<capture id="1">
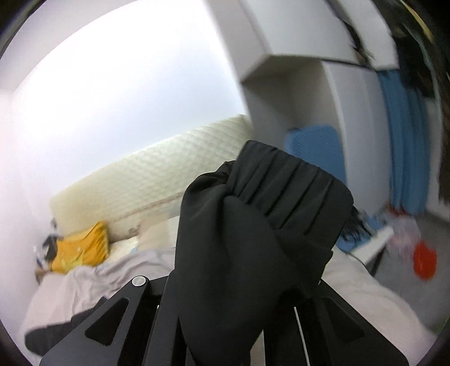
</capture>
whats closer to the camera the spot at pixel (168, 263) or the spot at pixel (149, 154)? spot at pixel (168, 263)
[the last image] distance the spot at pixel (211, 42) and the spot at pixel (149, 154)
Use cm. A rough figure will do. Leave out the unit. 95
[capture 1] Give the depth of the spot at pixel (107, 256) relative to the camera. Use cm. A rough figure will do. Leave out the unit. 88
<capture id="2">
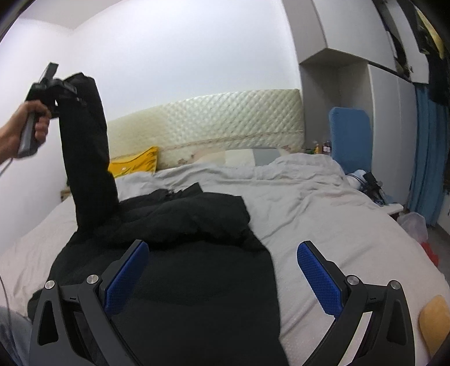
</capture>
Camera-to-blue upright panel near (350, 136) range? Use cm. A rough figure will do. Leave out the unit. 87
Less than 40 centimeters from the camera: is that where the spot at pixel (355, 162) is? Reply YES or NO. NO
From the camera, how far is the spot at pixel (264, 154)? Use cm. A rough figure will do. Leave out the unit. 105
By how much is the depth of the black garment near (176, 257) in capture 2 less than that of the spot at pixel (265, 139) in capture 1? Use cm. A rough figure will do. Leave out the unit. 79
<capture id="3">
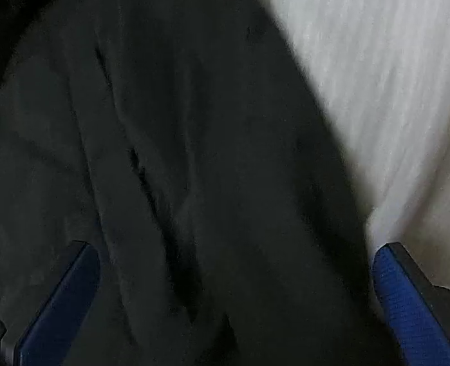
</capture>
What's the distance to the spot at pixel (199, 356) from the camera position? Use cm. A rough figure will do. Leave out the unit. 13
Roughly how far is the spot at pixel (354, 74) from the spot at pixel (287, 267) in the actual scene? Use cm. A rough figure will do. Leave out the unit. 7
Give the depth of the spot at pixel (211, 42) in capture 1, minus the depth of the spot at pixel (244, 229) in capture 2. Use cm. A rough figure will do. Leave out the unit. 55
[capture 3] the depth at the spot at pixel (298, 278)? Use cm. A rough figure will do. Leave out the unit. 12
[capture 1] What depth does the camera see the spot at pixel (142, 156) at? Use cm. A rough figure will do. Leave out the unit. 101
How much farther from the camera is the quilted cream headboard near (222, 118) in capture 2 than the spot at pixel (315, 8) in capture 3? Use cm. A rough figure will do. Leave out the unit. 112
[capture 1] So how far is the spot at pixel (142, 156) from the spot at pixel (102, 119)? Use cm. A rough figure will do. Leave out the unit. 47
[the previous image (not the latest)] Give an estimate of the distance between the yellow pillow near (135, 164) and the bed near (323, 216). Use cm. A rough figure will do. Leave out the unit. 122
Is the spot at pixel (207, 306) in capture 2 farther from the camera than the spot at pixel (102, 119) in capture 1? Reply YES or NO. NO
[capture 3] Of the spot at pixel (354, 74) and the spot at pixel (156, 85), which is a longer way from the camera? spot at pixel (156, 85)
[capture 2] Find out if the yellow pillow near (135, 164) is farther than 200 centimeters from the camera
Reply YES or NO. NO
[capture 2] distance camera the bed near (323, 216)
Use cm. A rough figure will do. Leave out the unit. 49
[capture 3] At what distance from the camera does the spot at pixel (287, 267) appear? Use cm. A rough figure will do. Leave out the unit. 12
